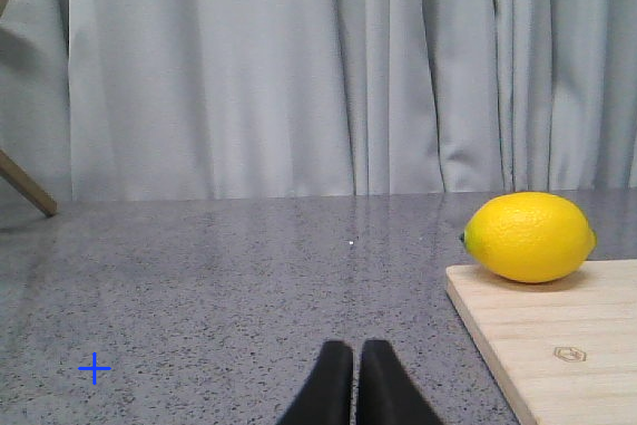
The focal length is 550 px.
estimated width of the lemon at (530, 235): 8 centimetres
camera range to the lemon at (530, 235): 36 centimetres
